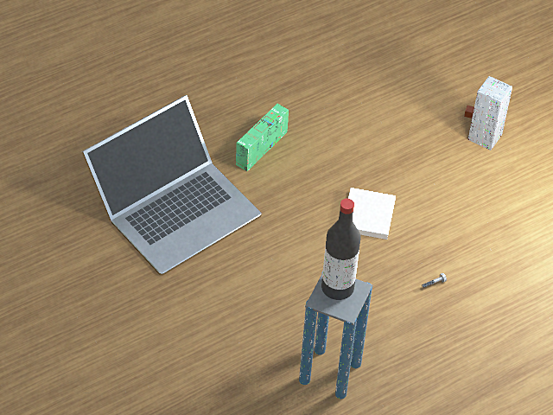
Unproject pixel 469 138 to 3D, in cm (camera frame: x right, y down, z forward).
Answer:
(52.9, -18.8, 453.1)

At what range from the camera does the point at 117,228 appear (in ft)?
14.073

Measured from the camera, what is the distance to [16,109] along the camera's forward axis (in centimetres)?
454.3

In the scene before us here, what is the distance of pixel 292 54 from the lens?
15.476 ft

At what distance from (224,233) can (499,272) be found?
717mm

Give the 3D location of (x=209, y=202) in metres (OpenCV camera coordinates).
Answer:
(-0.176, -0.012, 4.346)

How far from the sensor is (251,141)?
4.381m

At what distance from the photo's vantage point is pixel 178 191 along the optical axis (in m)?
4.365

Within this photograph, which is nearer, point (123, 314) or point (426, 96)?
point (123, 314)

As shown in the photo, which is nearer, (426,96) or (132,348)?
(132,348)

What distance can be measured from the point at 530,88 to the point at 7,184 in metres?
1.485

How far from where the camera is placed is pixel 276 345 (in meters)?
4.083

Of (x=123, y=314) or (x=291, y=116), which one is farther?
(x=291, y=116)

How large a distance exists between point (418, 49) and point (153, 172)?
912mm

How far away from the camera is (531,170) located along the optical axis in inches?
176.27

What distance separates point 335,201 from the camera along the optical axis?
14.373 ft

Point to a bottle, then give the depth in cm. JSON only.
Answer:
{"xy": [341, 254], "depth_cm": 365.4}

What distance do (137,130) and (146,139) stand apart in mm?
37
